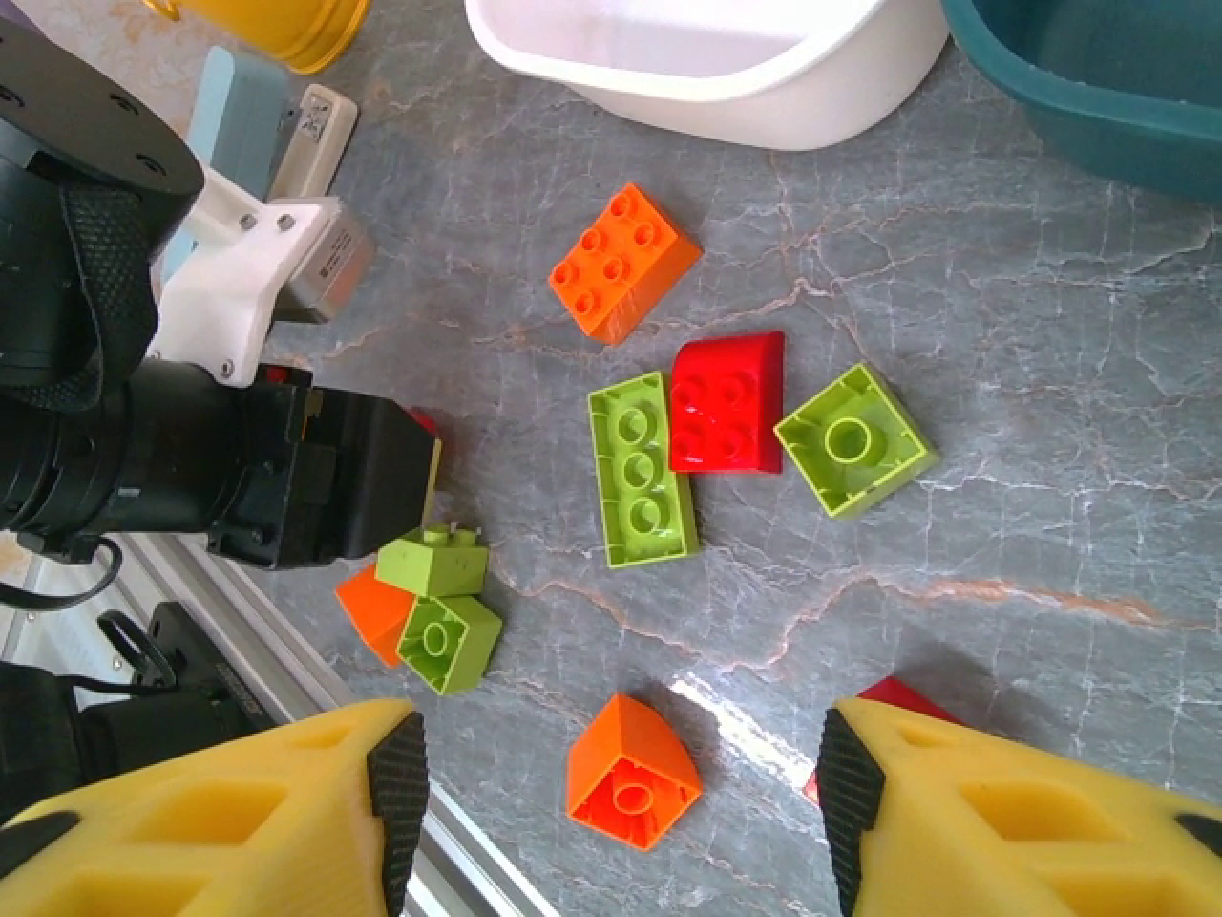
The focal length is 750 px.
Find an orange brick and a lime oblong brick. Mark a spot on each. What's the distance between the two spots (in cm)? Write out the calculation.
Orange brick: pixel (623, 260), depth ≈ 25.9 cm
Lime oblong brick: pixel (640, 469), depth ≈ 26.4 cm
Offset in the image plane ≈ 7.2 cm
Depth offset = 26.4 − 25.9 = 0.5 cm
Distance = √(offset in the image plane² + depth offset²) = √(7.2² + 0.5²) = 7.2 cm
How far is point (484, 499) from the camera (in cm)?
31.5
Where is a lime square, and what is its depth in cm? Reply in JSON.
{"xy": [854, 440], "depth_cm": 21.2}
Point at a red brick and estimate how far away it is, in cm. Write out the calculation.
Pixel: (728, 404)
Edge pixels: (727, 337), (727, 472)
Apparent size = 472 − 337 = 135 px
Real size ≈ 4.5 cm
Distance = focal length × real size ÷ apparent size = 750 × 4.5 ÷ 135 = 25.0 cm
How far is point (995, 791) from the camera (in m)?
0.07
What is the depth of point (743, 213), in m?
0.26
